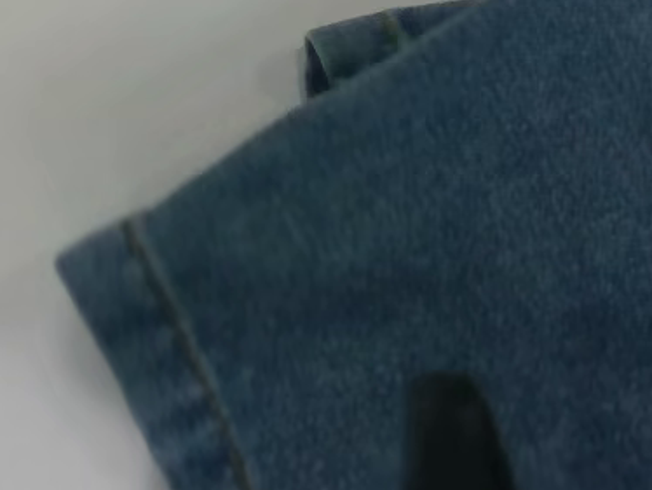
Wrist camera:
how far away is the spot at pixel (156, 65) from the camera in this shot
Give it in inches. 9.8 in
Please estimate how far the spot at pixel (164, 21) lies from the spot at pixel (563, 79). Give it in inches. 4.0 in
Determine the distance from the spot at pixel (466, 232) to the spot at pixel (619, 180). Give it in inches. 1.1 in
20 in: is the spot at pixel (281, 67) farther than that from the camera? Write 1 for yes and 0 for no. 0
